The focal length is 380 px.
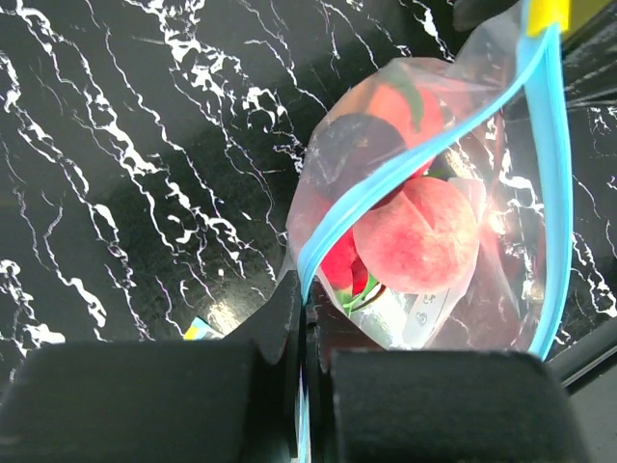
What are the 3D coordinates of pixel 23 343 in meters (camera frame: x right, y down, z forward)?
(-0.268, 0.102, 0.349)

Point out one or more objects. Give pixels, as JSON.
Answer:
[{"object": "round peach-coloured toy fruit", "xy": [416, 236]}, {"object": "thin blue-green zipper strip", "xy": [405, 167]}]

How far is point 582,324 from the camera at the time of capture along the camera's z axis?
1.264ft

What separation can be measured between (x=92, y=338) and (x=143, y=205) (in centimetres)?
13.4

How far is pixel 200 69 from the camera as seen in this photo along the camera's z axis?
361mm

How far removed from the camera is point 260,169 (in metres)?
0.36

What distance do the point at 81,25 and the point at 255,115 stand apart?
0.609 ft

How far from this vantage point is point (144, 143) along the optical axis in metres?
0.36

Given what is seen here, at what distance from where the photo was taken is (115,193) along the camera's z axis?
14.00 inches

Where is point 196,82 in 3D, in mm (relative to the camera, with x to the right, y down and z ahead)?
(-110, -147, 361)

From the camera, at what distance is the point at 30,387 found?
0.108 feet

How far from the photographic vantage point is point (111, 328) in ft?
1.16

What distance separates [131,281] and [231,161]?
149 mm

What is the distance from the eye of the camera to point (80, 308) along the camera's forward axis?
0.35m

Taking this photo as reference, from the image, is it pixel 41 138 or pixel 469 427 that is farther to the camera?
pixel 41 138

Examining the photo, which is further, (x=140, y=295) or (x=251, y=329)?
(x=140, y=295)

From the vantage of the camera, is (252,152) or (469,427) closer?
(469,427)

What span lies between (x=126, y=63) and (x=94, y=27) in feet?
0.15
